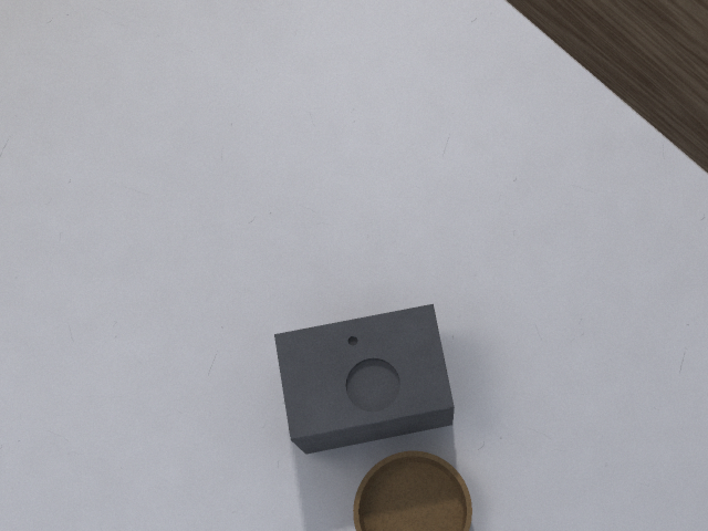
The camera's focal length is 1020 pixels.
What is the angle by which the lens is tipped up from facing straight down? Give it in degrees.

18 deg

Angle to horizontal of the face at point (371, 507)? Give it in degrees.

1 deg

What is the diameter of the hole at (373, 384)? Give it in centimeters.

3 cm

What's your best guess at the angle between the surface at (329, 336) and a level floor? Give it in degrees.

0 deg

